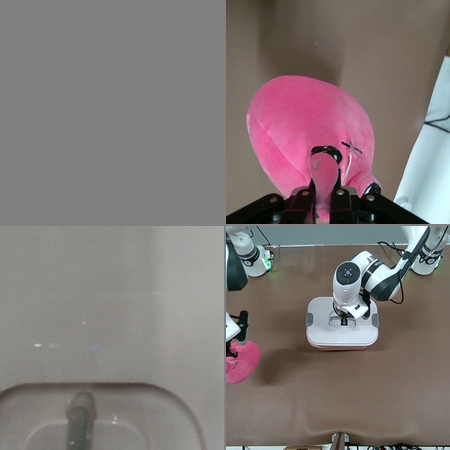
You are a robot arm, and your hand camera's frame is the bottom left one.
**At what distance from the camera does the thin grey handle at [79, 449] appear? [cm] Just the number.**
17.4

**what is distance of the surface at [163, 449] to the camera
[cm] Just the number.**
19.3

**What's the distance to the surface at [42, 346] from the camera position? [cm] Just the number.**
19.4

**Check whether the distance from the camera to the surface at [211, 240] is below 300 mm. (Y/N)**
Y

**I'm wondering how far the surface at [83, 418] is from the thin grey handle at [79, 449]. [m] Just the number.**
0.015

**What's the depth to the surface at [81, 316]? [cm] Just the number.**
19.3

